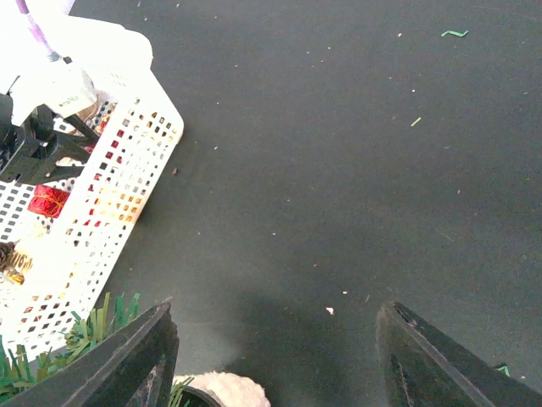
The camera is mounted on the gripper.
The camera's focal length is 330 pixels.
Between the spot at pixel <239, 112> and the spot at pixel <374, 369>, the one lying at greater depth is the spot at pixel <239, 112>.
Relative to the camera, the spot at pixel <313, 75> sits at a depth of 31.9 centimetres.
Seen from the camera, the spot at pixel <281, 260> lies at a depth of 28.4 centimetres.
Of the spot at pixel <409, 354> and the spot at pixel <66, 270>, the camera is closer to the spot at pixel <409, 354>.
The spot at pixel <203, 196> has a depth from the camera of 33.9 centimetres.
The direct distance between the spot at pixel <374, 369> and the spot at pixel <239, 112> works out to 26.4 centimetres.
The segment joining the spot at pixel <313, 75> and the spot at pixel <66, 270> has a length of 28.9 centimetres.
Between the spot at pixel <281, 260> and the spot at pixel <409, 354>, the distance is 21.3 centimetres.
